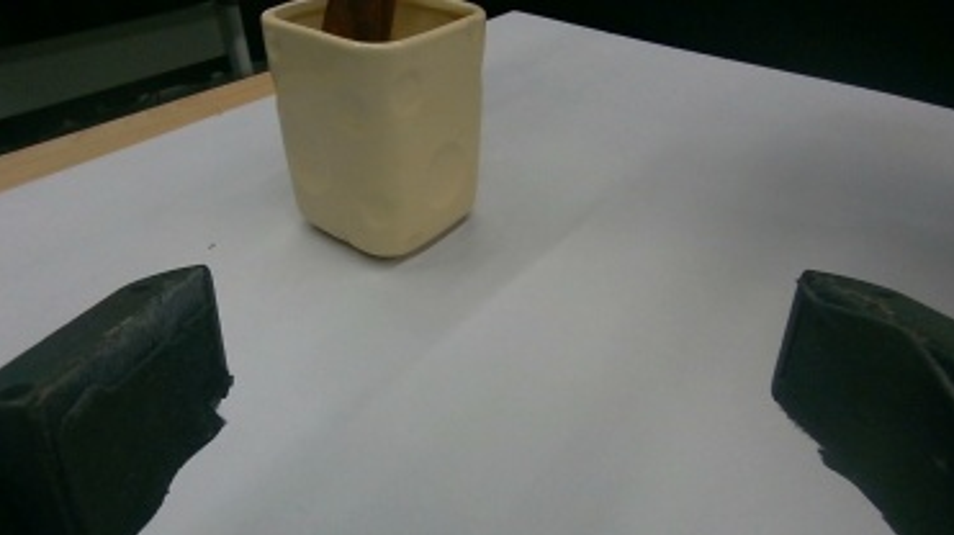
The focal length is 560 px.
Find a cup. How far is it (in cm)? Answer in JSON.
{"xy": [379, 101], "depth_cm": 23.1}
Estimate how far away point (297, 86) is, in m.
0.251
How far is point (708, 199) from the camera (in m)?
0.351
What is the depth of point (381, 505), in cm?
19.2
